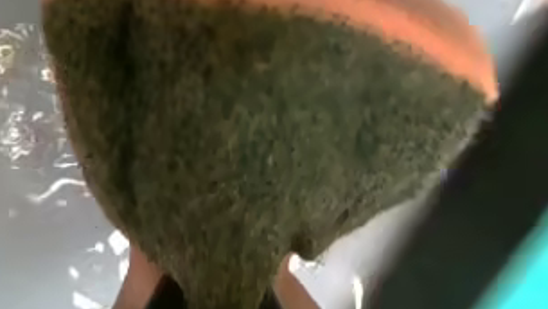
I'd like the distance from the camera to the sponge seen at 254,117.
8.3 cm.
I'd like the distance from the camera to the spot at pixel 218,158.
8.3 cm.
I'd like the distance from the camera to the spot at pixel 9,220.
17.5 cm.
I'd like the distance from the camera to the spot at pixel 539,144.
15.9 cm.
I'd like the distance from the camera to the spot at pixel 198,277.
8.2 cm.
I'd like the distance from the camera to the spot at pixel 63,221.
17.7 cm.
